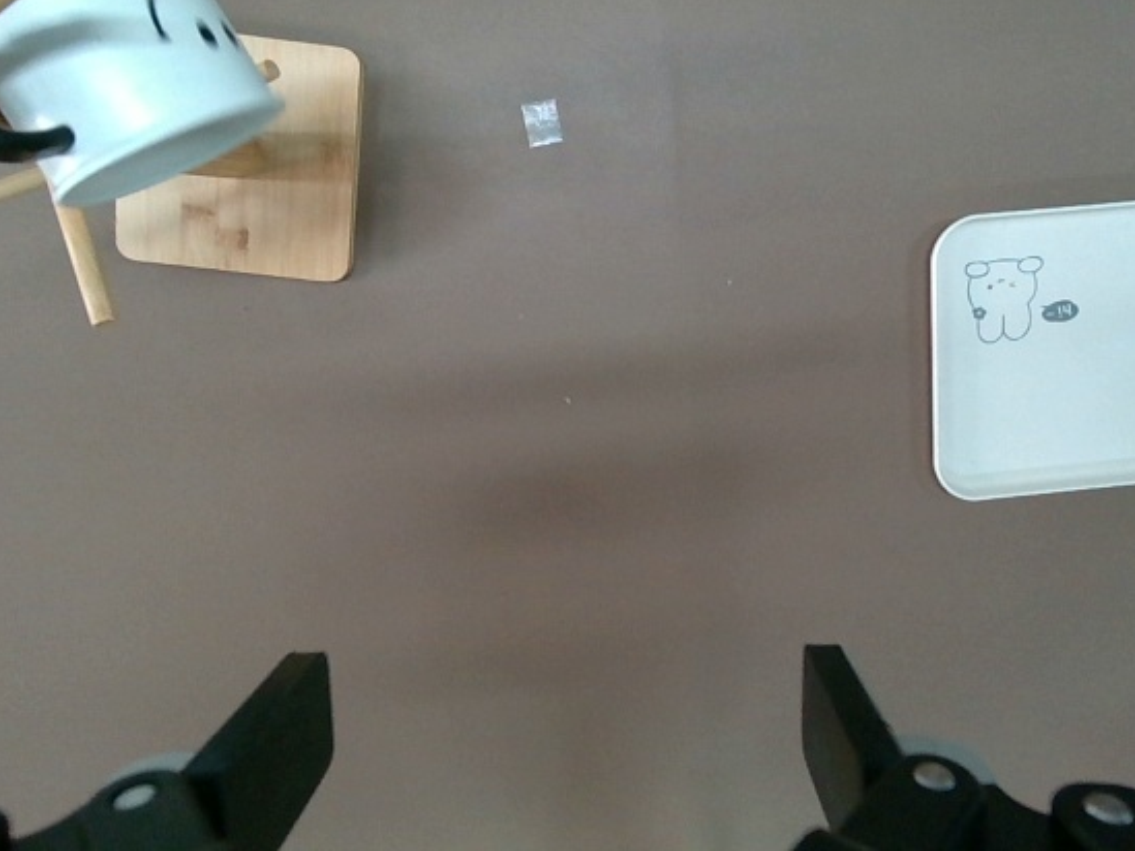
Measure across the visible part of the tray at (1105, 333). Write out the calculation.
Actual size ≈ 22.2 cm
Opposite edges: (1094, 204), (1120, 484)
Size in pixels = √((1120 − 1094)² + (484 − 204)²) = 281 px
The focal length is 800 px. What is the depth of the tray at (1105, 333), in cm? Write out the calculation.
Distance = focal length × actual size ÷ size in pixels = 800 × 22.2 ÷ 281 = 63.2 cm
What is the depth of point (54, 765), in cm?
63.2
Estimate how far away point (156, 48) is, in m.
0.284
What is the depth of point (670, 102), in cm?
56.2
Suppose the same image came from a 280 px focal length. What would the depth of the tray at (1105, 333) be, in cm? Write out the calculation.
Distance = focal length × actual size ÷ size in pixels = 280 × 22.2 ÷ 281 = 22.1 cm
